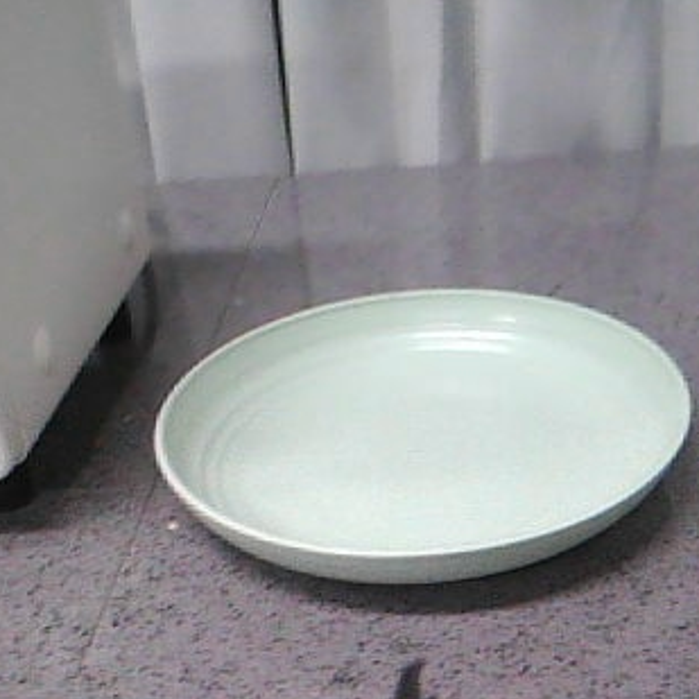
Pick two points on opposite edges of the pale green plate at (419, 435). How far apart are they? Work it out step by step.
Real size: about 18.6 cm
Opposite edges: (154, 436), (684, 436)
Size in pixels = 684 - 154 = 530 px
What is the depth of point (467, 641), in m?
0.334
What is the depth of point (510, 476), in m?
0.399
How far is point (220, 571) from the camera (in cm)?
37.6
